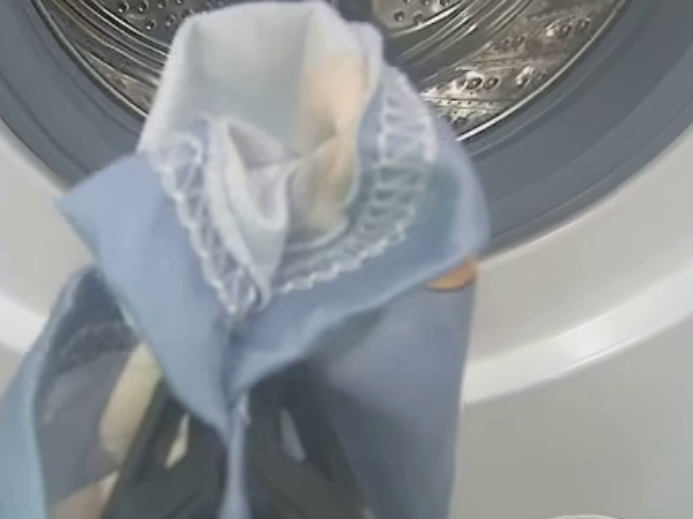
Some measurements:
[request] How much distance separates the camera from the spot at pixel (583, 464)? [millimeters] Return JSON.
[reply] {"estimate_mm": 462}
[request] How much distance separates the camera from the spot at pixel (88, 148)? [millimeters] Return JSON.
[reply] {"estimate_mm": 307}
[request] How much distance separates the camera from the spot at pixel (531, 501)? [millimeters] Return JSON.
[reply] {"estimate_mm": 479}
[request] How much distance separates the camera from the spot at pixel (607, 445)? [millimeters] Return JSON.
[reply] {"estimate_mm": 454}
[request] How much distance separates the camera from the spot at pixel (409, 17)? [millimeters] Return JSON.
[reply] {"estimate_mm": 623}
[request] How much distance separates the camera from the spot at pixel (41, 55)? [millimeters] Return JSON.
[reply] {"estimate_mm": 290}
